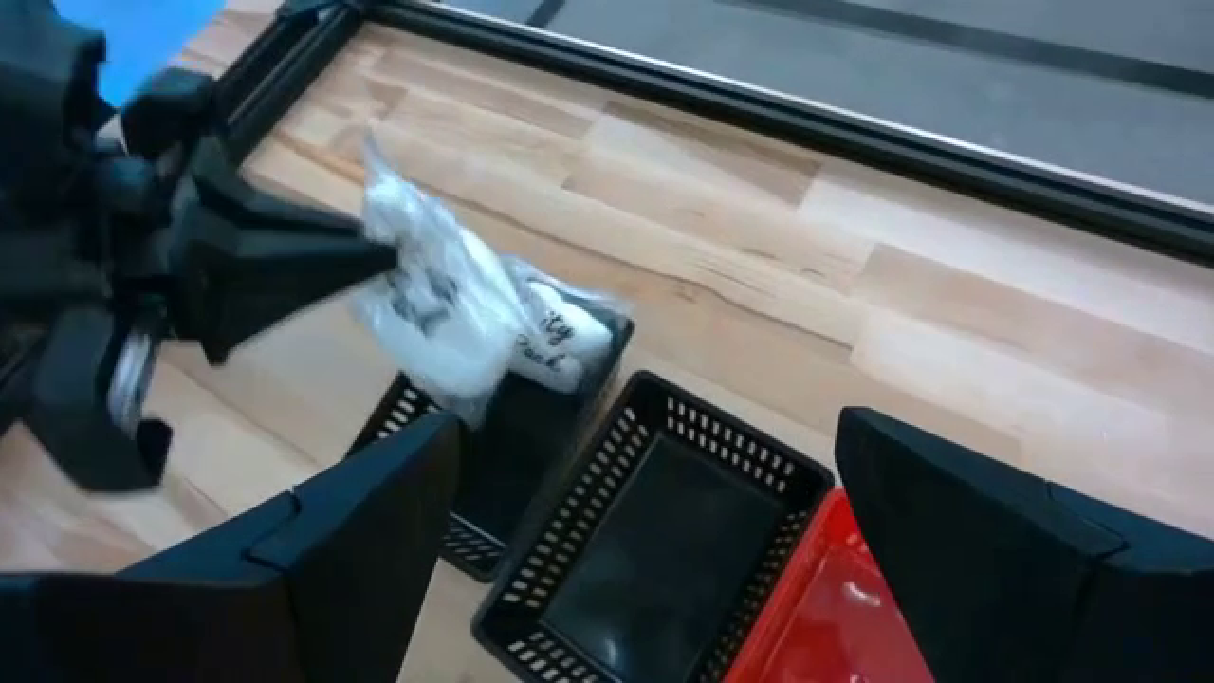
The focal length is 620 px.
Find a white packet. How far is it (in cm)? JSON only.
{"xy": [444, 313], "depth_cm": 25.9}
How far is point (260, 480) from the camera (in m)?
0.406
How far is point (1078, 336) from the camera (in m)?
0.341
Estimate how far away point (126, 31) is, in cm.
63.9
